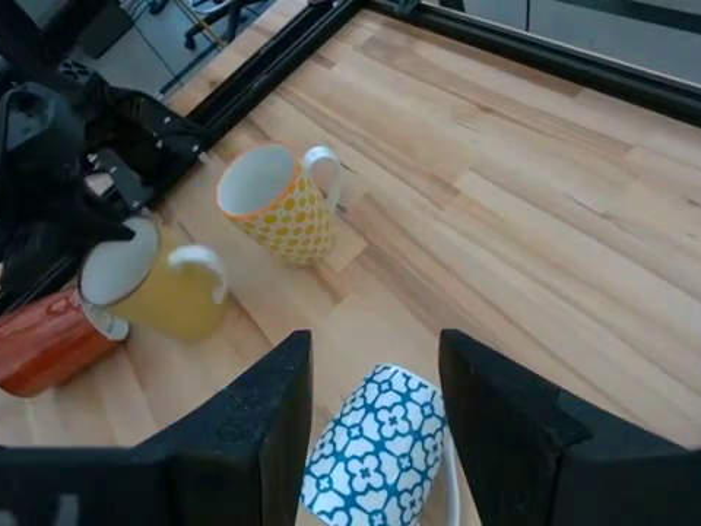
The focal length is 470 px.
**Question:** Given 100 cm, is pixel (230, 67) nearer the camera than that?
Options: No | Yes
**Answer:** Yes

